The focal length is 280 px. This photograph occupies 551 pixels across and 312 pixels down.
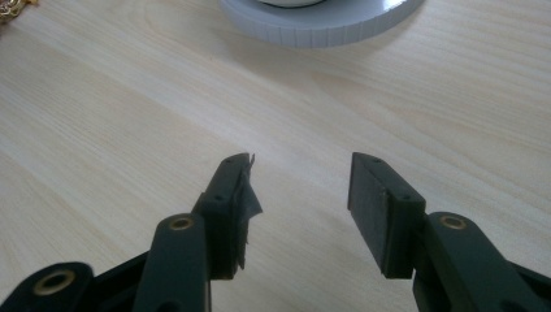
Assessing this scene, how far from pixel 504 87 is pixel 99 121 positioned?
0.806 feet

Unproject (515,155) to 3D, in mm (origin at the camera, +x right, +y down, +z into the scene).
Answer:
(119, 0, 139)

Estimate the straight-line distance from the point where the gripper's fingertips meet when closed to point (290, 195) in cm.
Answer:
3.8

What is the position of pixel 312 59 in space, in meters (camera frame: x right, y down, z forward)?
(0.024, -0.062, 0.181)

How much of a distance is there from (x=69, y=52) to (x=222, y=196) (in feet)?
0.735

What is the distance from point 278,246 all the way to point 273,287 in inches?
0.74

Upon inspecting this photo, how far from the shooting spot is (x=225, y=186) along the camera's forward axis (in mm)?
81

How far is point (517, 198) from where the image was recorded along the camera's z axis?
13.1cm

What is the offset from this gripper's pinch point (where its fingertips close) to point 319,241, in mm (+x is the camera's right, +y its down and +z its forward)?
(12, 35, 25)

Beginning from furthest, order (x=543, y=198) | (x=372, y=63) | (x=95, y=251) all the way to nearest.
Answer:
(x=372, y=63), (x=95, y=251), (x=543, y=198)

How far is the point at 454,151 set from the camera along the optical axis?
0.144m

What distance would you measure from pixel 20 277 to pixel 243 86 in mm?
164

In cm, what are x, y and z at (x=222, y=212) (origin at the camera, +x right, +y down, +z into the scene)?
(-1.3, 1.4, 7.2)

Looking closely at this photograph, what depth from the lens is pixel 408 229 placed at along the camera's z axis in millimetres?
72

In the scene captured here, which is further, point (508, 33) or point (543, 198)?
point (508, 33)

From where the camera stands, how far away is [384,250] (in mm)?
76

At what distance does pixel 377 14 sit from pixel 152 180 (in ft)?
0.546

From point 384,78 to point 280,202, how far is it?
0.096 meters

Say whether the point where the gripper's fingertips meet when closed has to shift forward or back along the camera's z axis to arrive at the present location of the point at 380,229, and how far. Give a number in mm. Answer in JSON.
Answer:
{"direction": "back", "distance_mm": 34}

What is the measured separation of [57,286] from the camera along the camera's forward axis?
0.052 meters

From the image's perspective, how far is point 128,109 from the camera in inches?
7.35

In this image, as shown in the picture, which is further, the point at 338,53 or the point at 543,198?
the point at 338,53

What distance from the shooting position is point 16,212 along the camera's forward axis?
0.169m

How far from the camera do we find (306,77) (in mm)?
176

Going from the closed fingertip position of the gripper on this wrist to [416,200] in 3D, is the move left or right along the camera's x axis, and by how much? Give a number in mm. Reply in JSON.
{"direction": "right", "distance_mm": 27}

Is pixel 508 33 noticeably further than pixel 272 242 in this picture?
Yes

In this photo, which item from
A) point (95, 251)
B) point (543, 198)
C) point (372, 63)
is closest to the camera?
point (543, 198)
